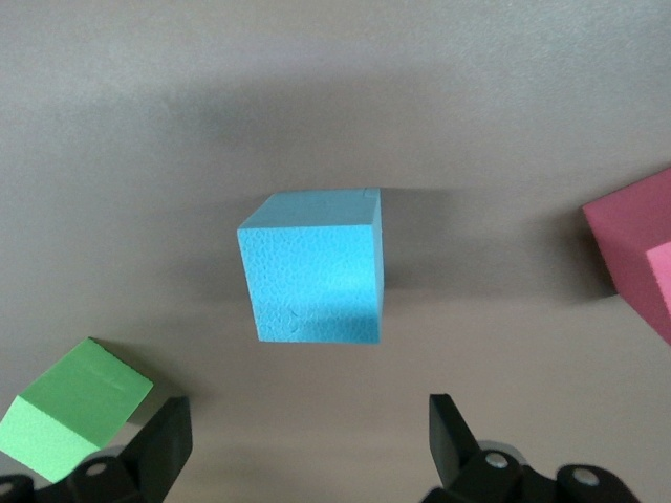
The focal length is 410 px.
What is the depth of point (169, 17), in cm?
19.6
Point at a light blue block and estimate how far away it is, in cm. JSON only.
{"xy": [315, 268], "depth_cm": 17.2}
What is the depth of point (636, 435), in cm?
26.1
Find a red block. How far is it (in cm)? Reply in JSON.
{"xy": [629, 246], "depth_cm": 16.7}
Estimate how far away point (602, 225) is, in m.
0.189
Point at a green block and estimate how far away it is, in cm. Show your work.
Position in the image: (72, 408)
Edge pixels: (34, 381), (107, 442)
Size in pixels = √((107 − 34)² + (442 − 381)²) = 95 px
True size ≈ 6.0 cm
Depth = focal length × true size ÷ size in pixels = 410 × 6.0 ÷ 95 = 25.9 cm
